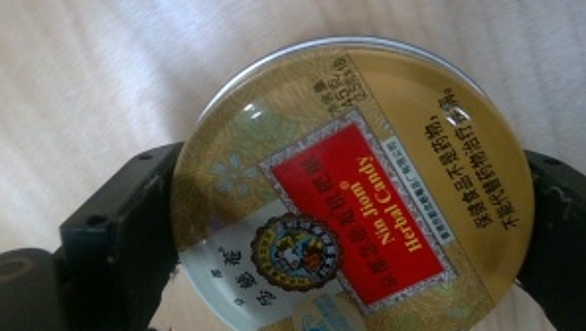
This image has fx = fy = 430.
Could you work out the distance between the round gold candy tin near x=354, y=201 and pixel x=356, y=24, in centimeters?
Approx. 4.2 cm.

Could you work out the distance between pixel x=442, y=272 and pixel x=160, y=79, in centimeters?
Approx. 7.4 cm.

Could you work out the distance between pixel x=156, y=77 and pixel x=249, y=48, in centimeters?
Approx. 2.3 cm.

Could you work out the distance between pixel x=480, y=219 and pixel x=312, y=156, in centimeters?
Approx. 3.1 cm.

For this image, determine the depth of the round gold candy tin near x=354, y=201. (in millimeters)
Approx. 74 mm.

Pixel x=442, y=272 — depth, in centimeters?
Approx. 7.8 cm.

